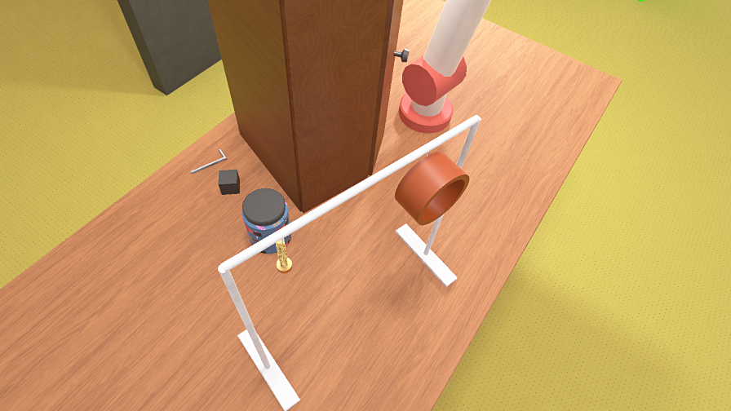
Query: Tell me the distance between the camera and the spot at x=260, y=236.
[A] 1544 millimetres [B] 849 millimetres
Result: B
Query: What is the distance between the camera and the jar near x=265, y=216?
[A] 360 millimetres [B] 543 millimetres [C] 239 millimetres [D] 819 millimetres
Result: D
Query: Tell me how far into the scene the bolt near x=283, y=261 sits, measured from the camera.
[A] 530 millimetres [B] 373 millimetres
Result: A
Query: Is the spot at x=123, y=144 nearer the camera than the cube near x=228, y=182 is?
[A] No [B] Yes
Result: A
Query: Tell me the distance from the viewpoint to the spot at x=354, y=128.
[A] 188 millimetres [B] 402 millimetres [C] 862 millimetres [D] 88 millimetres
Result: C
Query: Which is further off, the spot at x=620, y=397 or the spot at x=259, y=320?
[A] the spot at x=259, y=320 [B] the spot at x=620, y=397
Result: B
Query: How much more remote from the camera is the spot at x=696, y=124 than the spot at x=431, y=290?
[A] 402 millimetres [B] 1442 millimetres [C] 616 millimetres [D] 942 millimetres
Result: B
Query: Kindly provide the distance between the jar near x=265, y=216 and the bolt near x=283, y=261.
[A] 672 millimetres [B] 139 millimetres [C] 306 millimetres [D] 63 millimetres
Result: C
